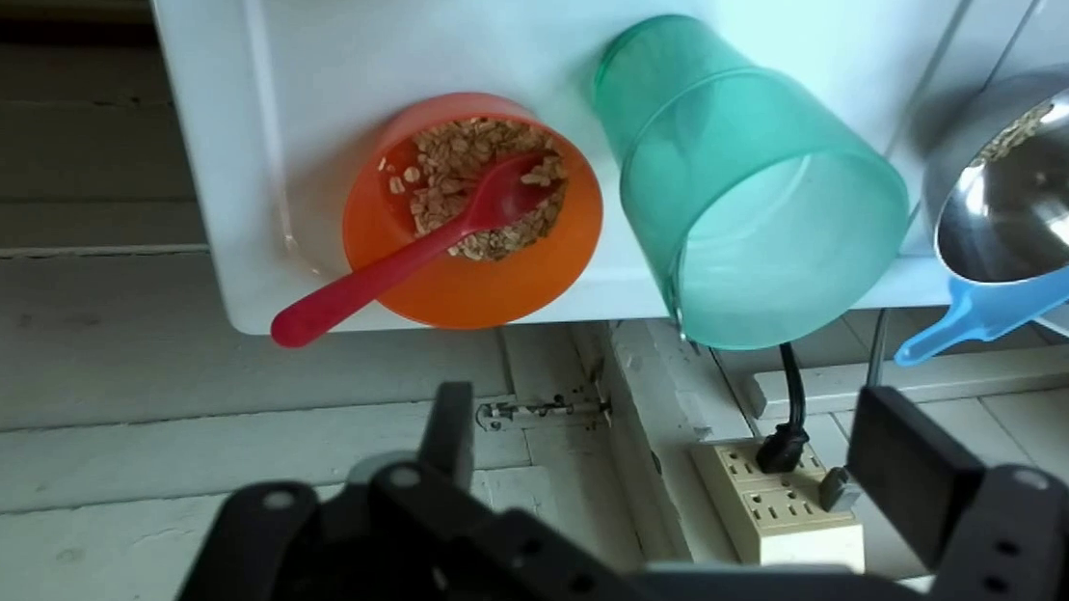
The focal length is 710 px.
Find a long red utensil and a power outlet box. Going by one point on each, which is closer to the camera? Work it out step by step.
Long red utensil: pixel (386, 271), depth ≈ 32.1 cm
Power outlet box: pixel (786, 506), depth ≈ 49.7 cm
Depths: 32.1 < 49.7
Closer to the camera: long red utensil
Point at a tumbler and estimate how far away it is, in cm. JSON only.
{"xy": [733, 164], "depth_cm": 22.1}
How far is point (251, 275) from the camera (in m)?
0.370
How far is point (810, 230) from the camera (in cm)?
27.3
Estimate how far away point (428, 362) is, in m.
0.691
